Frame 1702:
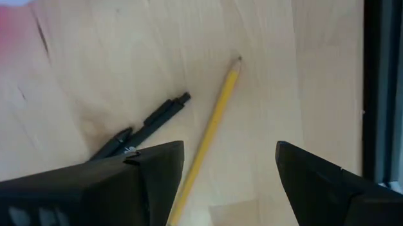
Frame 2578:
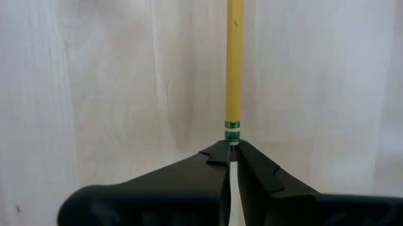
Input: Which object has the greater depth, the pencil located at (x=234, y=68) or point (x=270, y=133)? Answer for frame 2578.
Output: point (x=270, y=133)
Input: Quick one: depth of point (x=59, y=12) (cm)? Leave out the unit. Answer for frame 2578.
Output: 10.4
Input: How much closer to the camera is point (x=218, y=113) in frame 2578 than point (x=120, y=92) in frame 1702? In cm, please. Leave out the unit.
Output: 4.7
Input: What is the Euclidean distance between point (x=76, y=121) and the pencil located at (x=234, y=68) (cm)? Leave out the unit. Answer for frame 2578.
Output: 8.9
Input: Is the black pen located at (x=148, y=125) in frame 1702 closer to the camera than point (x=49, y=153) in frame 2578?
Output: no
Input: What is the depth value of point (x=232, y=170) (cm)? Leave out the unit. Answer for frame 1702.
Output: 18.3
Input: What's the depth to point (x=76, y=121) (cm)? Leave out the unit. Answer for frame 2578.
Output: 11.4
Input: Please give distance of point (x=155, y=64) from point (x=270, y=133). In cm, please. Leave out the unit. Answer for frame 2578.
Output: 7.8
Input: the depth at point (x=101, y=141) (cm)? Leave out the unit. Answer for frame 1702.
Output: 18.1
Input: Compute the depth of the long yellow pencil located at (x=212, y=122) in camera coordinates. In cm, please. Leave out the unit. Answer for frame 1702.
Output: 16.9
